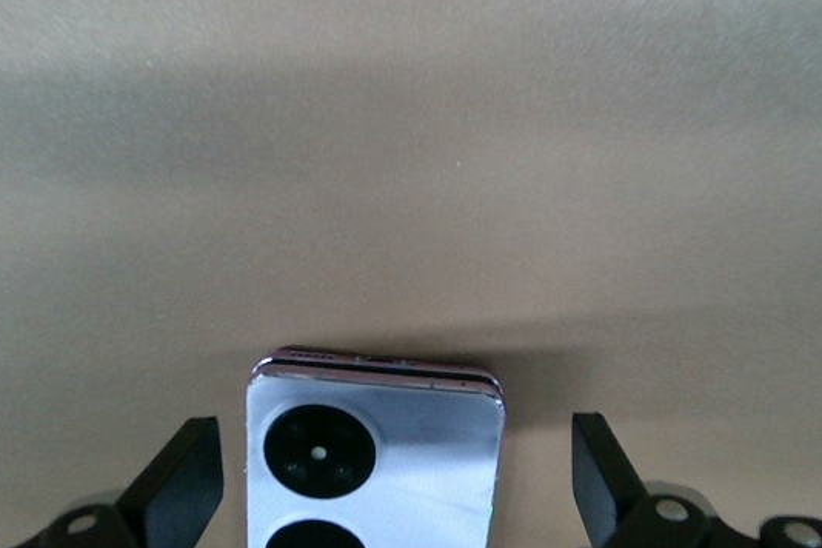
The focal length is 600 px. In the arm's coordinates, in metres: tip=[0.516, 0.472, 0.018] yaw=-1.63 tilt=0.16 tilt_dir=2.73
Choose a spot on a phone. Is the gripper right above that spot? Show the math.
Phone: pixel (376, 451)
Where the gripper would land: (397, 425)
Offset right in the picture ≈ -0.006 m
Offset up in the picture ≈ -0.008 m
Picture right, in the arm's axes = (cos(yaw), sin(yaw)) = (cos(-1.63), sin(-1.63)) = (-0.059, -0.998)
Picture up, in the arm's axes = (-sin(yaw), cos(yaw)) = (0.998, -0.059)
Move = offset right × picture right + offset up × picture up = -0.006 × (-0.059, -0.998) + (-0.008) × (0.998, -0.059) = (-0.008, 0.006) m
Target = tip + move = (0.516, 0.472) + (-0.008, 0.006) = (0.508, 0.478) m
Length of the move = √((-0.008)² + 0.006²) = 0.010 m
Lined up (within 0.02 m)? 0.010 < 0.02, so yes
